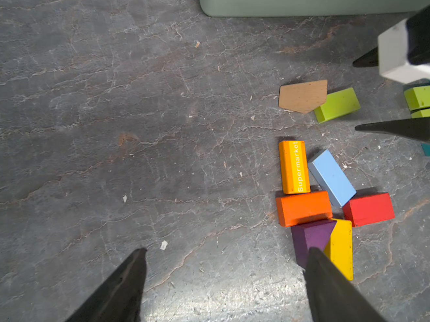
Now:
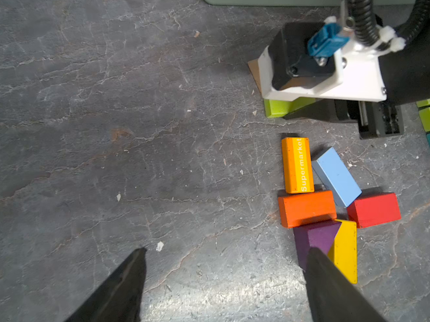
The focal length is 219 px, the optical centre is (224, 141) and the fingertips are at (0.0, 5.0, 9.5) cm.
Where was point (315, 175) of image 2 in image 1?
[311, 176]
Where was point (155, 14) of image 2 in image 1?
[159, 26]
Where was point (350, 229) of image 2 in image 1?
[345, 227]
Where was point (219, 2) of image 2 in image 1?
[218, 14]
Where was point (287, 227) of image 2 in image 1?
[285, 226]
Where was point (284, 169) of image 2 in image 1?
[282, 171]
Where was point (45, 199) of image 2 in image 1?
[56, 201]
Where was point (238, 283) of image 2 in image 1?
[238, 280]
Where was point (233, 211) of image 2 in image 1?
[233, 212]
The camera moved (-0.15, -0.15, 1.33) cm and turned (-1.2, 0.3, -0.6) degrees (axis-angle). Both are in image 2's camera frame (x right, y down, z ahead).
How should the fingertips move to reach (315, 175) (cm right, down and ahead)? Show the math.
Match in image 1: (311, 176)
Lens distortion: small
Without the rotation = (311, 176) rotated by (1.2, -0.3, 0.6) degrees = (309, 172)
Disparity in x = 309 − 315 = -6 px, too small to triangulate
Depth by eye ≈ 26.2 cm
Right of the camera ≈ 10.8 cm
Down from the camera ≈ 3.8 cm
From the fingertips = (right, down, depth) − fingertips = (10.8, 3.8, 26.2) − (0.0, 5.0, 9.5) = (10.8, -1.2, 16.7) cm
Would the fingertips close on that exact spot? no
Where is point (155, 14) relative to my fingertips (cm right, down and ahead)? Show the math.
Match in image 1: (159, 26)
Lens distortion: small
Without the rotation = (159, 26) rotated by (1.2, -0.3, 0.6) degrees = (158, 19)
Disparity in y = 19 − 14 = 5 px, too small to triangulate
Depth by eye ≈ 25.5 cm
Right of the camera ≈ -8.0 cm
Down from the camera ≈ -13.9 cm
From the fingertips = (right, down, depth) − fingertips = (-8.0, -13.9, 25.5) − (0.0, 5.0, 9.5) = (-8.0, -18.9, 16.0) cm
Would the fingertips close on that exact spot? no
